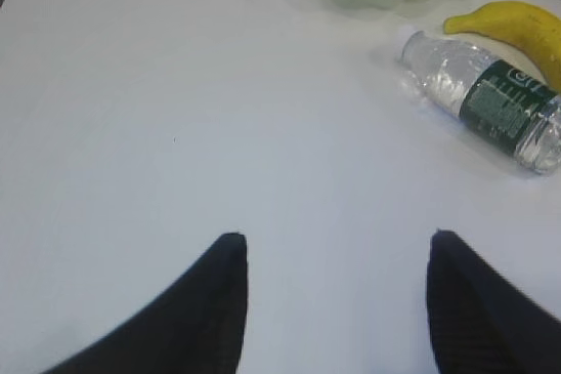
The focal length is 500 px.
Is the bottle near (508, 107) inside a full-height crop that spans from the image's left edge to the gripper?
No
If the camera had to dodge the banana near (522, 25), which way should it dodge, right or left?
Left
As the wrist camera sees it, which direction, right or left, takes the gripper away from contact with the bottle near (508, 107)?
Left
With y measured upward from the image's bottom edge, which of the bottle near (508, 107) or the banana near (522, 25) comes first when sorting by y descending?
The banana
